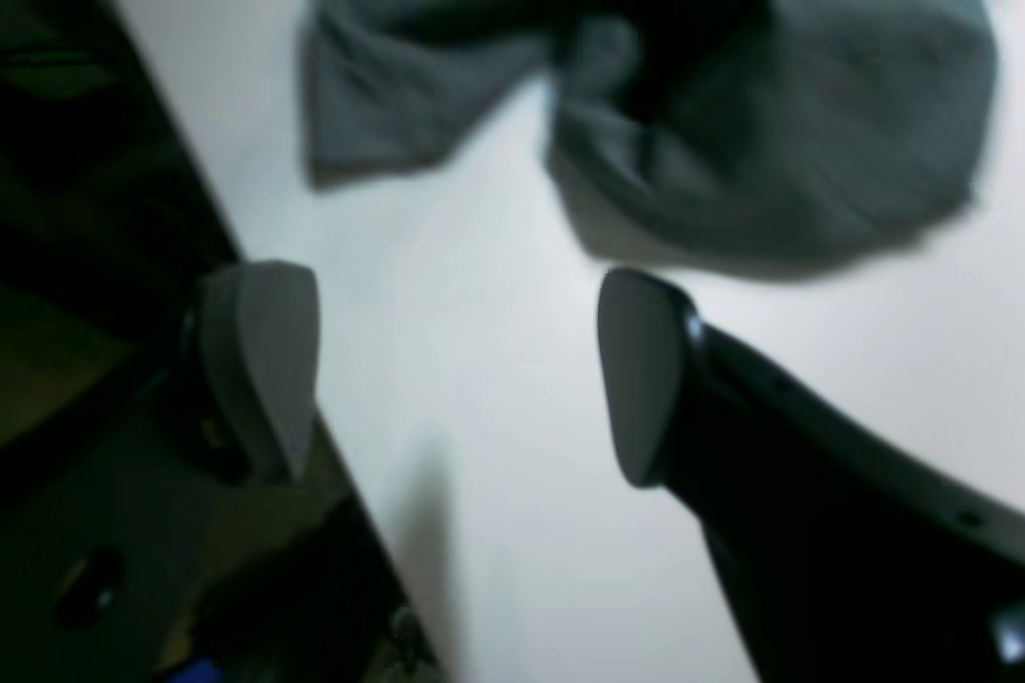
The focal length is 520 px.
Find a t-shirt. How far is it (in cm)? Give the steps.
Position in the image: (751, 141)
Edge pixels: (306, 139), (985, 139)
Apparent size = 985 - 306 = 679 px
True size: about 24.1 cm
Distance = focal length * true size / apparent size = 520 * 24.1 / 679 = 18.5 cm
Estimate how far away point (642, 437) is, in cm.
8.3
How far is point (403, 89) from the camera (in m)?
0.197
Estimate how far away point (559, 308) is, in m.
0.191
